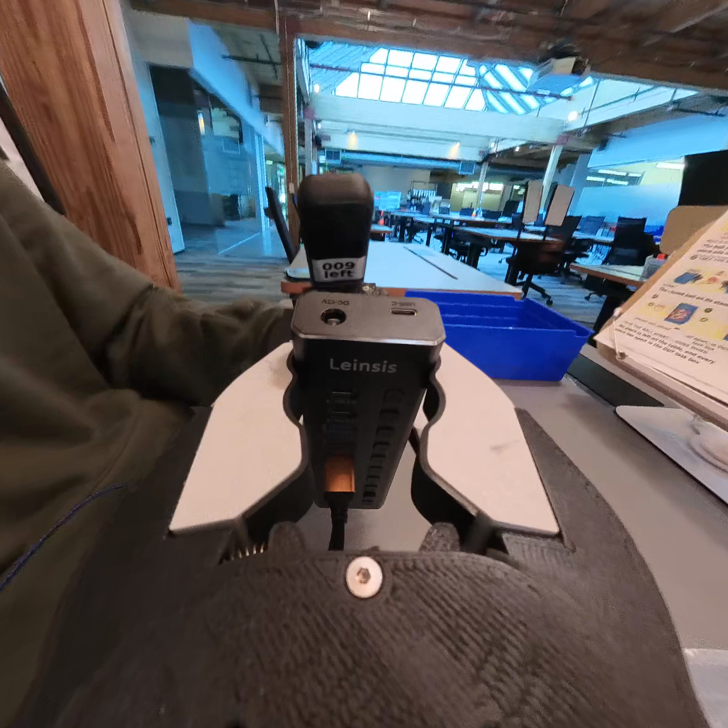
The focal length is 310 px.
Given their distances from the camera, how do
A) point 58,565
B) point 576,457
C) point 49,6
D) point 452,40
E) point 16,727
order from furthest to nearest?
1. point 452,40
2. point 49,6
3. point 576,457
4. point 58,565
5. point 16,727

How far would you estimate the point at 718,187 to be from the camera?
1.373m

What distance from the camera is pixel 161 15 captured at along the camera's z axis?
3.850 meters

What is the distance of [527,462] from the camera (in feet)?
0.244

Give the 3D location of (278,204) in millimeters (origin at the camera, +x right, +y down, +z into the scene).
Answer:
(-348, -654, 1250)

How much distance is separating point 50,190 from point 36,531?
2.286 feet

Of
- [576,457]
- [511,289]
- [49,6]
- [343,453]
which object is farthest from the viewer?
[511,289]

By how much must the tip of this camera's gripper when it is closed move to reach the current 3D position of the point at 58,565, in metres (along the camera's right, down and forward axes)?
(-0.206, 0.144, 0.062)

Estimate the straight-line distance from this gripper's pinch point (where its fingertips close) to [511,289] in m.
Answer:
1.005

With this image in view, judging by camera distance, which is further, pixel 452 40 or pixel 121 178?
pixel 452 40

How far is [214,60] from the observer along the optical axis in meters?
4.532

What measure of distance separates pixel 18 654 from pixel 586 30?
6.849m

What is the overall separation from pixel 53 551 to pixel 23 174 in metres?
0.708

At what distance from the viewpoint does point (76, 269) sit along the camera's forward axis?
291 mm

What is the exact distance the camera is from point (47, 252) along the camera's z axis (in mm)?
274

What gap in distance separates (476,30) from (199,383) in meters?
6.004

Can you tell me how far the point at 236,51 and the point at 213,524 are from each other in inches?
285.29

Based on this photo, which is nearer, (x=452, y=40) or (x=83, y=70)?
(x=83, y=70)

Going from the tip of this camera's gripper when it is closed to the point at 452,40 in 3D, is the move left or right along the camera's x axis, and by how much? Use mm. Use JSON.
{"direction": "right", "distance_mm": 1197}

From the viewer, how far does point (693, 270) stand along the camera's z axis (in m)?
0.396

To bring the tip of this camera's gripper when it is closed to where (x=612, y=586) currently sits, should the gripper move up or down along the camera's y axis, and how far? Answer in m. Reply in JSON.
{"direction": "down", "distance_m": 0.046}

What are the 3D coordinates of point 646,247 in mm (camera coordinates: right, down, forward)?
(3265, -1344, 3533)

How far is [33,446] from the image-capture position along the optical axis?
230 mm

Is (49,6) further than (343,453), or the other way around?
(49,6)

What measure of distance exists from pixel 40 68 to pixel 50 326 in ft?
2.375

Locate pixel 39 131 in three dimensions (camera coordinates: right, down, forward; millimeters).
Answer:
(-669, -481, 630)

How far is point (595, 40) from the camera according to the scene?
13.756 feet
